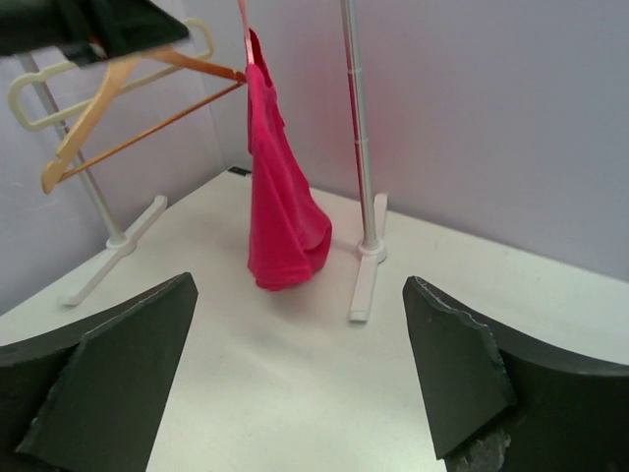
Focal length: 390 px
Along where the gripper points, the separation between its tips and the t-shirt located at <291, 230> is 11 inches.
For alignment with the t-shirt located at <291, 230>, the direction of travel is left.
